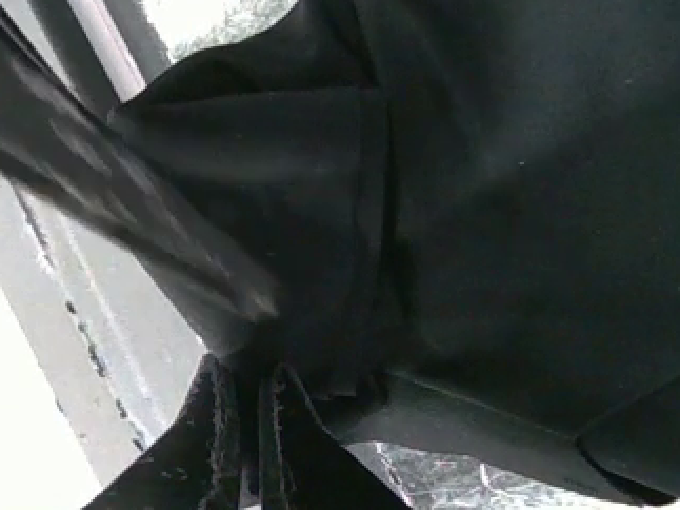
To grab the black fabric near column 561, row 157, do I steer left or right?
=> right
